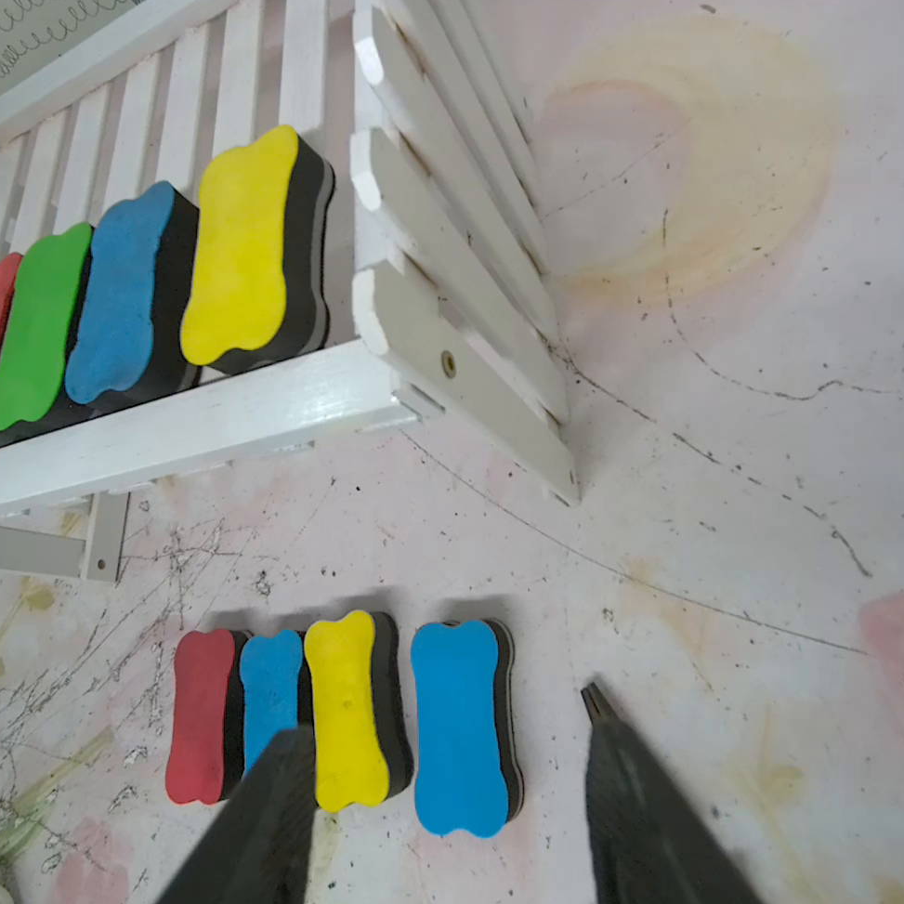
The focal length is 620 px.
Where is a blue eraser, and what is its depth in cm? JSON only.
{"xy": [467, 783], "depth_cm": 23.4}
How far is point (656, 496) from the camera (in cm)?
25.6
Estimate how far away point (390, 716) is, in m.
0.264
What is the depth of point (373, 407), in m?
0.155
